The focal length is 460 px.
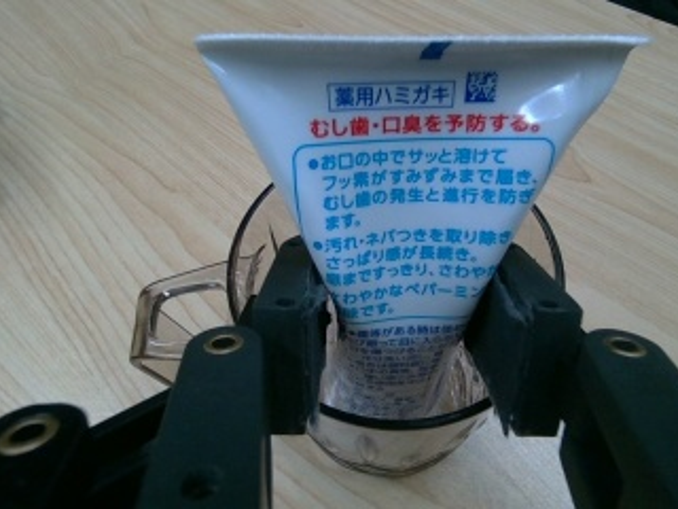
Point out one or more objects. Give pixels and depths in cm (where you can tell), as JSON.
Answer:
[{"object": "clear glass mug", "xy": [384, 431]}, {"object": "toothpaste tube", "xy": [420, 181], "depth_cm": 7.2}]

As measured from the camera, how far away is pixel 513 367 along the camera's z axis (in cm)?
7.7

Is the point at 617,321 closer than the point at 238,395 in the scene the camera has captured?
No

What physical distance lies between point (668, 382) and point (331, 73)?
0.063 m

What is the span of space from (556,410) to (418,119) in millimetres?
53

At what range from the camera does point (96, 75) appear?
321 mm

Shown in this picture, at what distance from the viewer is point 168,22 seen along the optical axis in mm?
352

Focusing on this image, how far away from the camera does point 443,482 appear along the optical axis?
169mm

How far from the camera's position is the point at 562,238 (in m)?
0.223

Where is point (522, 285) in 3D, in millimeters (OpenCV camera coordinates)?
(32, 5, 79)

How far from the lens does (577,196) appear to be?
238 millimetres

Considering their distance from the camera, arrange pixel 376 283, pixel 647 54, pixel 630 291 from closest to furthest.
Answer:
1. pixel 376 283
2. pixel 630 291
3. pixel 647 54

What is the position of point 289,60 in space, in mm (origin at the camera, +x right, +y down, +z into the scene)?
(-7, -26, 62)

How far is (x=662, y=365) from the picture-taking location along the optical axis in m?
0.065

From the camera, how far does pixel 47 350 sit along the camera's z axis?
0.210m

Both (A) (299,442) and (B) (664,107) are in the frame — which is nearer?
(A) (299,442)

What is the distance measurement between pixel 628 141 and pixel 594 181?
4.1cm

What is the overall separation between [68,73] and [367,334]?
13.22 inches
